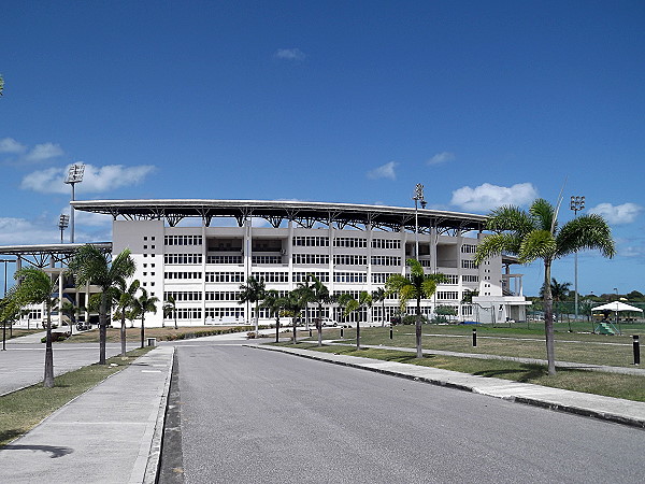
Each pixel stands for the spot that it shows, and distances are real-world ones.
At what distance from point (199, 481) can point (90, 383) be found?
55.4 ft

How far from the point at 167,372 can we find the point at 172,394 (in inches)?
375

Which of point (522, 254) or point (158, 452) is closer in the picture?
point (158, 452)

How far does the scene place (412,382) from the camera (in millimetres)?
23750

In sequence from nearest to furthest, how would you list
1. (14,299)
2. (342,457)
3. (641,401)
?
(342,457)
(641,401)
(14,299)

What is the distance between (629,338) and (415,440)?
36.9m

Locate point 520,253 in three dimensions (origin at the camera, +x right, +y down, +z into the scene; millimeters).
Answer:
(6154, 350, 20828)

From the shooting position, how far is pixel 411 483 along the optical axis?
8.28 metres

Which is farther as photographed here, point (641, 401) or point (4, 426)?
point (641, 401)

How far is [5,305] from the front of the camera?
20.3 meters

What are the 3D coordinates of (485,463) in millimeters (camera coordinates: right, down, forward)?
(2290, 3106, 9438)

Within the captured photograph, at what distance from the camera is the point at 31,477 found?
337 inches

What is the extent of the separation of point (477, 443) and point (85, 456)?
6.15m

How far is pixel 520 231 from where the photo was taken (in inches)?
855

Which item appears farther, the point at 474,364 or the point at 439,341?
the point at 439,341

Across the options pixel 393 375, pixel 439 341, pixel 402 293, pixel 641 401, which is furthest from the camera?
pixel 439 341

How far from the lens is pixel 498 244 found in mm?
21781

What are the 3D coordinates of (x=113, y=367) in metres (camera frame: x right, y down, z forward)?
(-10.72, 6.42, 34.41)

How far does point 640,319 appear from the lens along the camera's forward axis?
249 ft

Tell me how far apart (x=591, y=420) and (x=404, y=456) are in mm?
5981

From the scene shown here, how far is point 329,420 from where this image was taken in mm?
13977

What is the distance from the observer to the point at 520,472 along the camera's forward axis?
880 cm

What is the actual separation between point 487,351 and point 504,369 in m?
11.2
